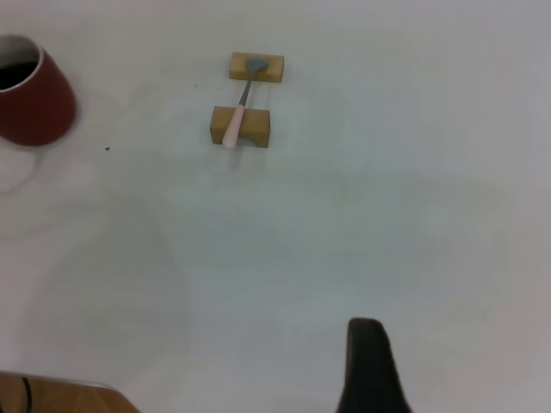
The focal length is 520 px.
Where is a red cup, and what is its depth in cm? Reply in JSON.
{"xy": [37, 96], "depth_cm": 51.2}
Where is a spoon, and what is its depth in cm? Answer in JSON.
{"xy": [255, 64], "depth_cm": 60.5}
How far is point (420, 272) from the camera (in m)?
0.500
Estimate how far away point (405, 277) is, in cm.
49.7
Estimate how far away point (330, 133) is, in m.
0.578
